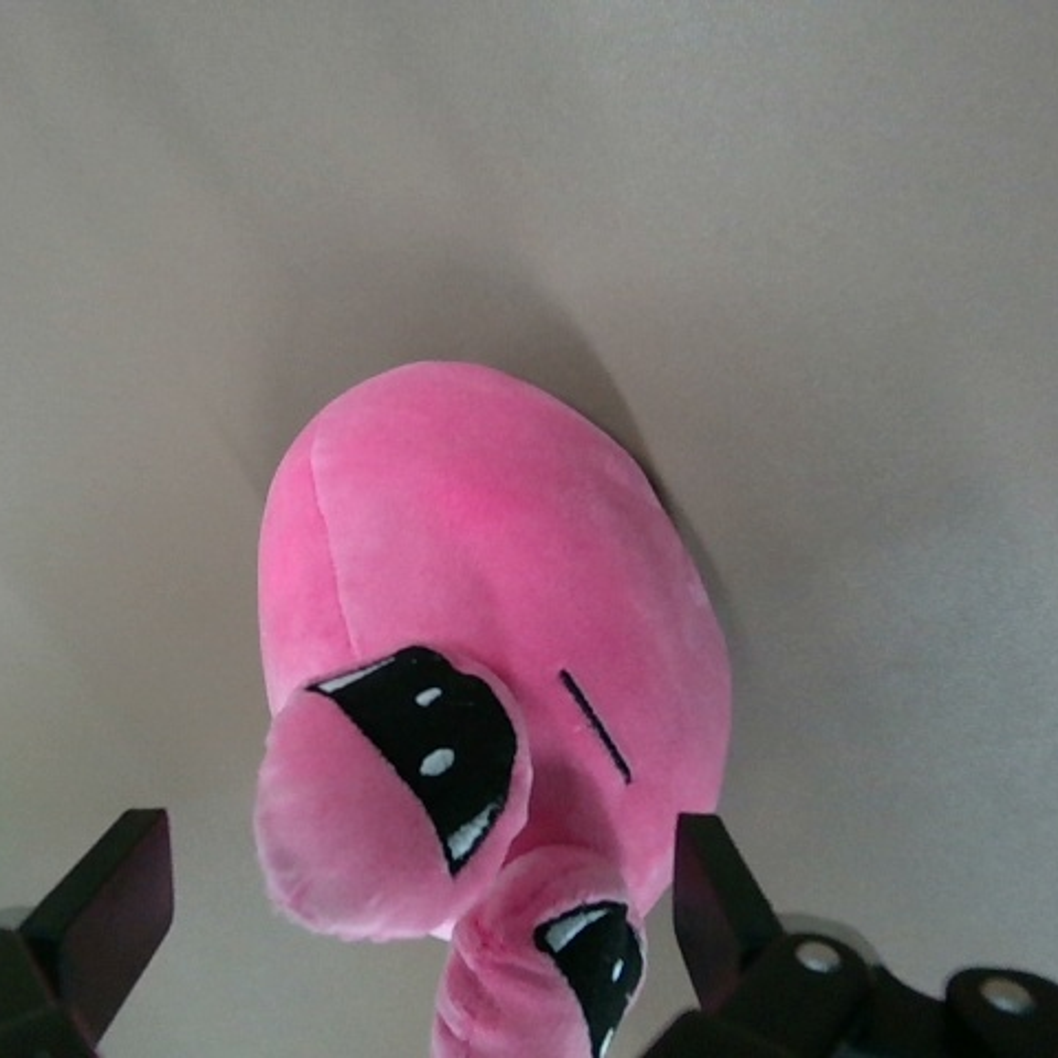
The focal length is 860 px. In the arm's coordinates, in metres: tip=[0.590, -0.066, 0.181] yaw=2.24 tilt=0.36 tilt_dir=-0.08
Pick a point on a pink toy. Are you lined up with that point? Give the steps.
Pink toy: at (497, 666)
Spot straight below the gripper: (422, 861)
Gap right in the picture ≈ 0.003 m
Gap up in the picture ≈ 0.015 m
Picture right, in the arm's axes = (cos(yaw), sin(yaw)) = (cos(2.24), sin(2.24)) = (-0.620, 0.784)
Picture up, in the arm's axes = (-sin(yaw), cos(yaw)) = (-0.784, -0.620)
Move = gap right * picture right + gap up * picture up = 0.003 * (-0.620, 0.784) + 0.015 * (-0.784, -0.620) = (-0.014, -0.007) m
New position = tip + move = (0.590, -0.066) + (-0.014, -0.007) = (0.576, -0.073) m
Length of the move = sqrt((-0.014)^2 + (-0.007)^2) = 0.016 m
Lined up (within 0.02 m)? 0.016 < 0.02, so yes
